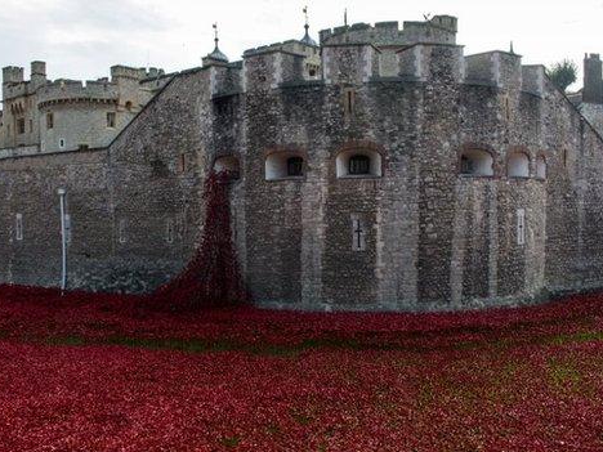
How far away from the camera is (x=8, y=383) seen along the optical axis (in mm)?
13260

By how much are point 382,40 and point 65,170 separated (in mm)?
13416

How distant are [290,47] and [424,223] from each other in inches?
761

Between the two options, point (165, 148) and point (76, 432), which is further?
point (165, 148)

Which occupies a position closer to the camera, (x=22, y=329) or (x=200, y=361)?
(x=200, y=361)

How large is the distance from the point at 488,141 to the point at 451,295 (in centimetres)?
490

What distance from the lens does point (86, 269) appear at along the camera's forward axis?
28206mm

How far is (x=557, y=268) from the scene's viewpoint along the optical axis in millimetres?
26189

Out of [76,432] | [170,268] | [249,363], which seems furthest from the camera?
[170,268]

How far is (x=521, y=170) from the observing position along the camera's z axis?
24031mm

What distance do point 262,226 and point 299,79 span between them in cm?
461

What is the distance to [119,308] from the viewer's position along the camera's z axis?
22.9 meters

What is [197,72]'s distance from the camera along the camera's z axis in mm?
24000

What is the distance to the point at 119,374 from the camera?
46.1 feet

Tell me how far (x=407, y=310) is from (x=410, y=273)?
3.57ft

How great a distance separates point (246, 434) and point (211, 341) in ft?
23.9

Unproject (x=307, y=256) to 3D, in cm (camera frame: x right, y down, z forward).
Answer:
(17, 92, 2168)

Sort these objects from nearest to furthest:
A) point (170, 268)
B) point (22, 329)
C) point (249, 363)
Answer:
point (249, 363)
point (22, 329)
point (170, 268)

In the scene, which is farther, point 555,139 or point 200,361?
point 555,139

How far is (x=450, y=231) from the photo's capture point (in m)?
21.6

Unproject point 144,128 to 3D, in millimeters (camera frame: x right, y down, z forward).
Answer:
(-5699, -3565, 26304)

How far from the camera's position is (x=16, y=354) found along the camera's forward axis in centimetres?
1586

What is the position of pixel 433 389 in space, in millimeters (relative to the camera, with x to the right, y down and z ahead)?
(2351, 2915, 13000)
